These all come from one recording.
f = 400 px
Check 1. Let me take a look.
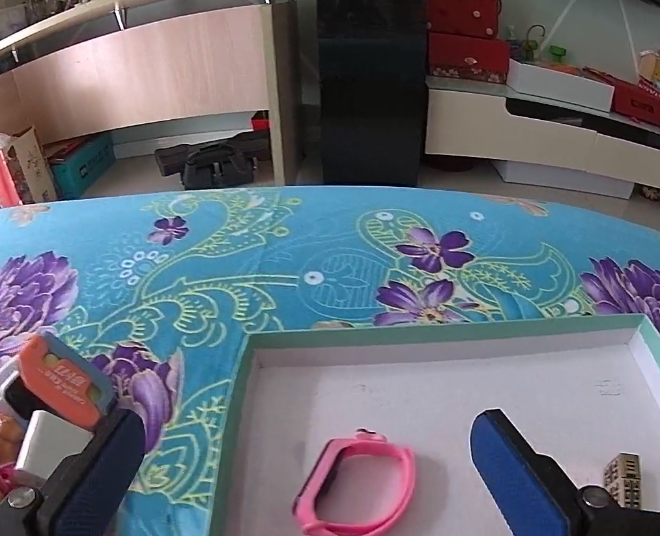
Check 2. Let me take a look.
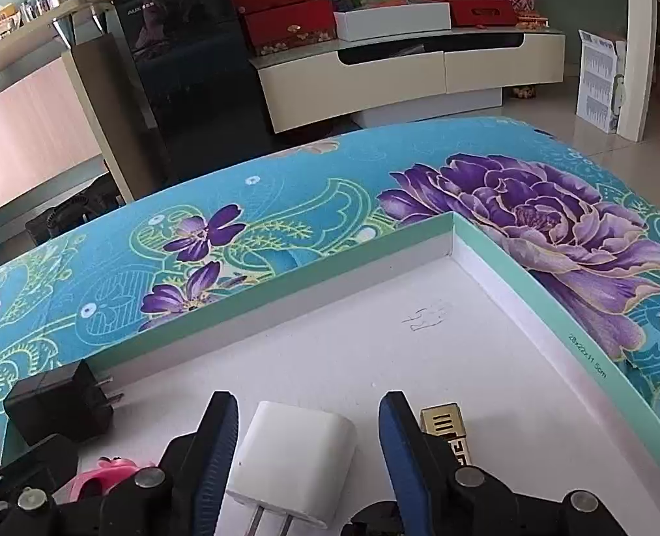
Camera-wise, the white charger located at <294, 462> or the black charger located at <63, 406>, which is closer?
The white charger.
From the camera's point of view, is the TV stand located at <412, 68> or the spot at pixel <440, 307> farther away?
The TV stand located at <412, 68>.
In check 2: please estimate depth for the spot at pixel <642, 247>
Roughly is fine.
214 mm.
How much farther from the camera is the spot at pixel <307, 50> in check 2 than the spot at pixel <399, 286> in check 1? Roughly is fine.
880 mm.
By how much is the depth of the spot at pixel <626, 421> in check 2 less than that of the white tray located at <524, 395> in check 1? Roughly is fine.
96 mm.
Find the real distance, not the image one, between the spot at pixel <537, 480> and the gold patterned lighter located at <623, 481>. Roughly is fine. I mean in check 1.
150 mm.
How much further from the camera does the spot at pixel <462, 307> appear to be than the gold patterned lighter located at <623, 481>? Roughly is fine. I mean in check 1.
140 mm.
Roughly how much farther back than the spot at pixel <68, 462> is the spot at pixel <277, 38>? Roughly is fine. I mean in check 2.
1084 mm.
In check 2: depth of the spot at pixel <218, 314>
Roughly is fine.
208 mm.
